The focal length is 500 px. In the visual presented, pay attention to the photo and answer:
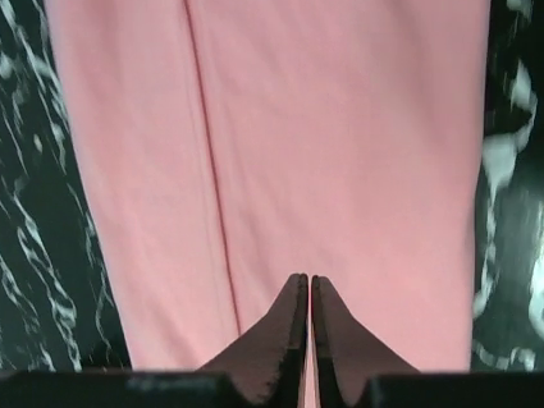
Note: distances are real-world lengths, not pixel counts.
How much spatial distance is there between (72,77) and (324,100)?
0.475 ft

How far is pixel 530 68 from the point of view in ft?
0.589

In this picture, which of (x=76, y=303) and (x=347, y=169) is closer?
(x=347, y=169)

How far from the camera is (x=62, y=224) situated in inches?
13.45

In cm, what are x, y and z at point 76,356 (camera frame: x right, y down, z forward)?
(-15.0, 11.7, 39.3)

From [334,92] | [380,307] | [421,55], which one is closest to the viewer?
[421,55]

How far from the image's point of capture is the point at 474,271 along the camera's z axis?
21.6 cm

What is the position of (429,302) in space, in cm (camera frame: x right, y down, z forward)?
(7.4, 4.6, 22.9)

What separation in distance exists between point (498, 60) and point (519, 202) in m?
0.058

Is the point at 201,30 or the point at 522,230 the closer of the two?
the point at 522,230

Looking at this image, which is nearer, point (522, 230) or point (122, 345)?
point (522, 230)

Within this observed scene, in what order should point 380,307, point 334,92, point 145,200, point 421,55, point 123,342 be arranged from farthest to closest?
1. point 123,342
2. point 145,200
3. point 380,307
4. point 334,92
5. point 421,55

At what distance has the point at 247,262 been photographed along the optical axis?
0.271 m

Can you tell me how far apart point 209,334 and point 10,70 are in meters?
0.196

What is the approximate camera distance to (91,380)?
0.116ft

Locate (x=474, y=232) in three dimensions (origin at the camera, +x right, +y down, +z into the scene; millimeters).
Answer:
(87, 12, 210)

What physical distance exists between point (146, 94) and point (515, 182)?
0.591 feet

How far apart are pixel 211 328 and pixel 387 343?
0.110 m

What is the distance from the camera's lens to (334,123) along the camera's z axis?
0.719 feet

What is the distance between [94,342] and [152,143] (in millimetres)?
182

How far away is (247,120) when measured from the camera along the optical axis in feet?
0.784

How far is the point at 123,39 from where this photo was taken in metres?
0.255

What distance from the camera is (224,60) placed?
9.18 inches
